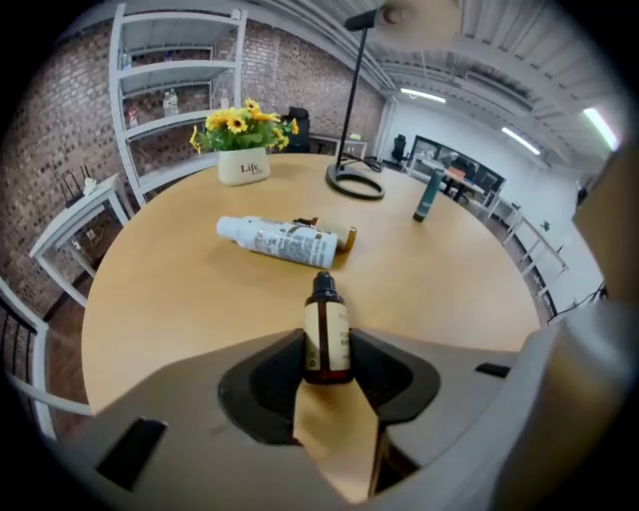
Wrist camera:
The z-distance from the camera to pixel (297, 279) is 15.7 centimetres.
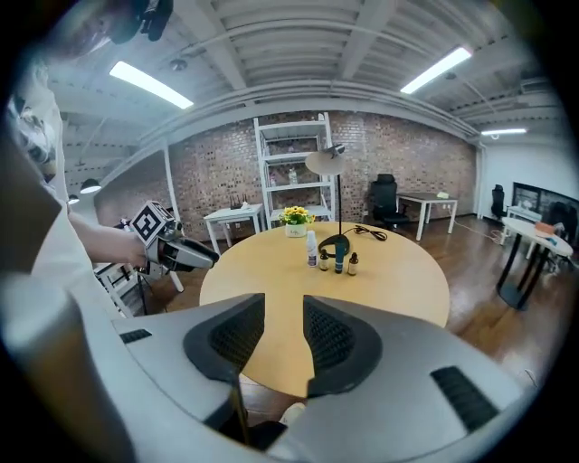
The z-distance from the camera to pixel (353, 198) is 250.5 centimetres.
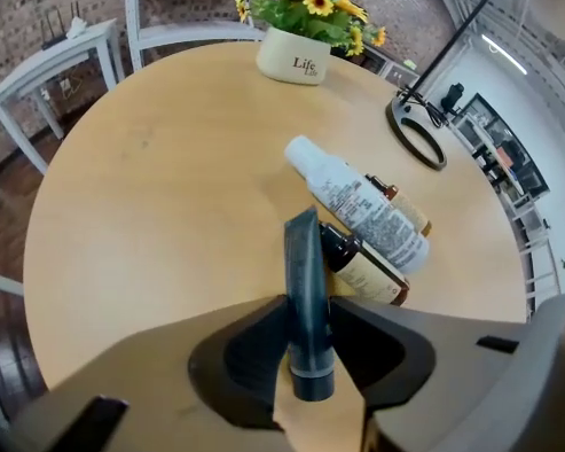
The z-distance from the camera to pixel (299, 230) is 10.9 centimetres.
